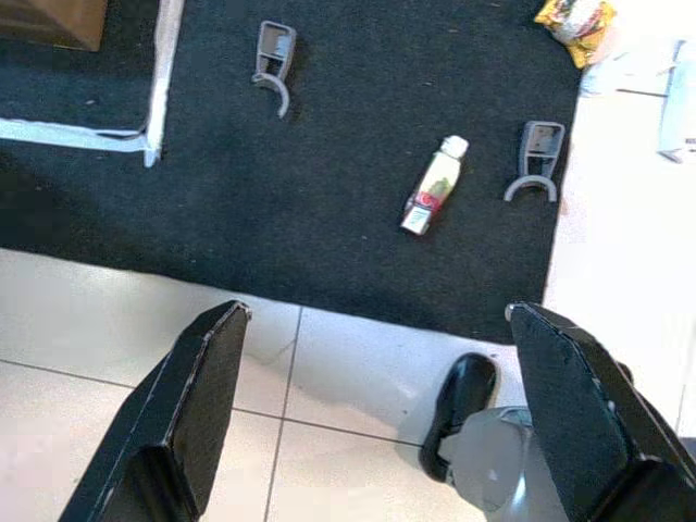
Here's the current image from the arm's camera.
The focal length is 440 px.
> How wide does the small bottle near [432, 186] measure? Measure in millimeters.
46 millimeters
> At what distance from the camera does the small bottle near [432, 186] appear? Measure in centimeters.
64.4 centimeters
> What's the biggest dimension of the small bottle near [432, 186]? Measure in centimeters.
15.6 centimeters
